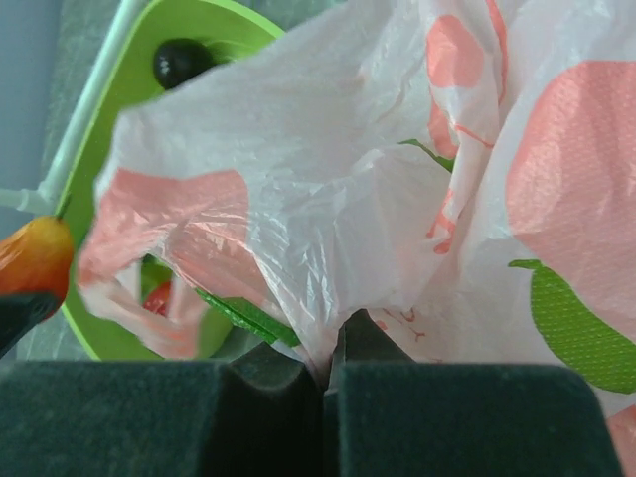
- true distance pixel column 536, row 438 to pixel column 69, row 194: 57.8 cm
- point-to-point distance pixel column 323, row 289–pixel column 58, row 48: 87.4 cm
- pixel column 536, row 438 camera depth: 2.8 cm
